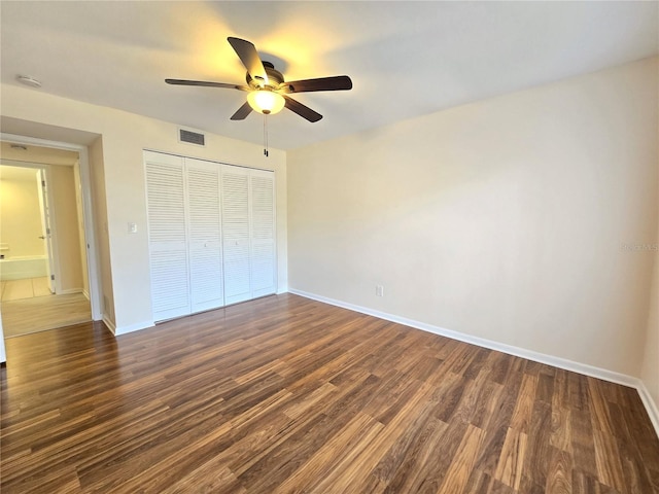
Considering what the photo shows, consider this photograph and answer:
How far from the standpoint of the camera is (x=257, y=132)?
11.8 ft

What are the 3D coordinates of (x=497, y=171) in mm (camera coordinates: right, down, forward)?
(1611, -724, 2586)

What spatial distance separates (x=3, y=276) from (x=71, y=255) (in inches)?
98.0

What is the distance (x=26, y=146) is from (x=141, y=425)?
4117mm

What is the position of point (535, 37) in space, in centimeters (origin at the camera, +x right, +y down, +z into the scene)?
(131, -133, 172)

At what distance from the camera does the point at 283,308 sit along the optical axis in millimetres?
3945

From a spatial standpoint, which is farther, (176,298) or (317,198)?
(317,198)

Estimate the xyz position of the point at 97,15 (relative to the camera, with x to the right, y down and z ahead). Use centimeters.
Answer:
(-132, -132, 154)

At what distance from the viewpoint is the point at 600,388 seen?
2096mm

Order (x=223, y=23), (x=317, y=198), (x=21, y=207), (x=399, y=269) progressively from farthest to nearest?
(x=21, y=207) → (x=317, y=198) → (x=399, y=269) → (x=223, y=23)

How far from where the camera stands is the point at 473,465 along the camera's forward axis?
1.45 meters

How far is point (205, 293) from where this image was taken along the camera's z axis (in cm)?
378

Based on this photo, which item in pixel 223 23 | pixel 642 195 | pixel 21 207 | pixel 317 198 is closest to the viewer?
pixel 223 23

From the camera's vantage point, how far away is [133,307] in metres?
3.12

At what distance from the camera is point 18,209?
605 cm

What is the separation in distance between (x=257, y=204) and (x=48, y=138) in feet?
7.85

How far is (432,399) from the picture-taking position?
197 centimetres

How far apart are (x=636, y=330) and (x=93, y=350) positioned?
4.75 meters

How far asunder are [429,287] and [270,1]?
2876mm

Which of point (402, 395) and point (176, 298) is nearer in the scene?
point (402, 395)

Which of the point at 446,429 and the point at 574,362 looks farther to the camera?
the point at 574,362

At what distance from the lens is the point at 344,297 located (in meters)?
4.00

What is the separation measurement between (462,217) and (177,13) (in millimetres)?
2790
